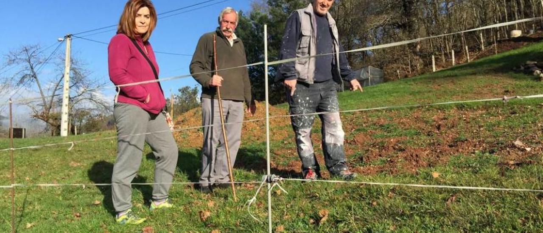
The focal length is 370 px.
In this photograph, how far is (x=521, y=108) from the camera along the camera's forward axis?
7.23 m

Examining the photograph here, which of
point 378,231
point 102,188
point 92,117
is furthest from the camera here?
point 92,117

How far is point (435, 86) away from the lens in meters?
14.4

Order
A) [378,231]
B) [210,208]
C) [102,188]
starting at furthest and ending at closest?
[102,188] > [210,208] > [378,231]

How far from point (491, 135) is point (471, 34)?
27.1 metres

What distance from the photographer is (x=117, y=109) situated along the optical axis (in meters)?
3.11

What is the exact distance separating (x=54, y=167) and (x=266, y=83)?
595 centimetres

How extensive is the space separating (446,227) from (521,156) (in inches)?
83.8

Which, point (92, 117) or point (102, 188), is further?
point (92, 117)

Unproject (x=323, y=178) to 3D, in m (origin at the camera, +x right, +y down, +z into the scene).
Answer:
(0.53, 0.63, 3.75)

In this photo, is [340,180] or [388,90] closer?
[340,180]

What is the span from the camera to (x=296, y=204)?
3.06 metres

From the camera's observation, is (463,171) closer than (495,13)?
Yes

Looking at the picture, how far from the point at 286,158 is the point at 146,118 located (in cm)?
275

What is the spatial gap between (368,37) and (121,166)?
3105cm

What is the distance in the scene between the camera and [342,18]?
32.4 meters

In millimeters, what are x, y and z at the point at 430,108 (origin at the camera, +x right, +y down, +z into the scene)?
(3875, -202, 8992)

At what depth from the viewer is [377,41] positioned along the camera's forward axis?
109 feet

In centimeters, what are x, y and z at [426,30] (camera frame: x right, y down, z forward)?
(1260, -700, 3003)

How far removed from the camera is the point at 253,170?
4934mm

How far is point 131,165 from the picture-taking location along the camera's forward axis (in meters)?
3.22

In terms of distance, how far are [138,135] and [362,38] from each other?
1208 inches

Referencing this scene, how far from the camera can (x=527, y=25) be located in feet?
86.4
